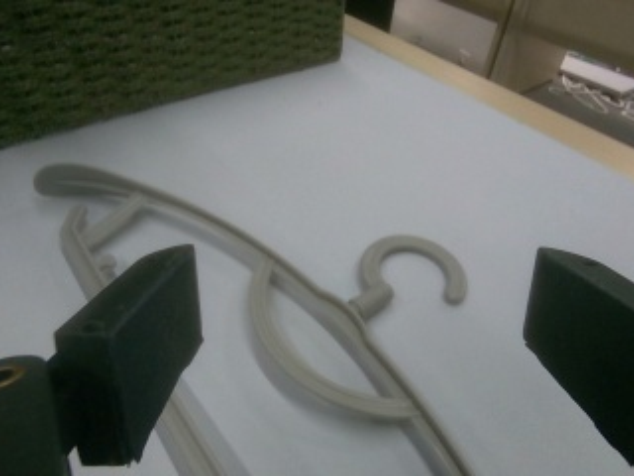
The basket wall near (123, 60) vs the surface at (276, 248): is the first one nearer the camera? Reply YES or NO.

NO.

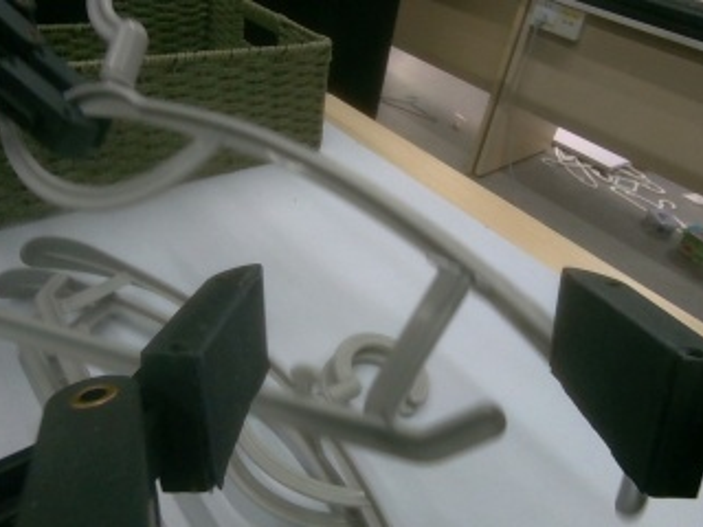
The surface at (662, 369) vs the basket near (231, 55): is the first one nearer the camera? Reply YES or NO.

YES.

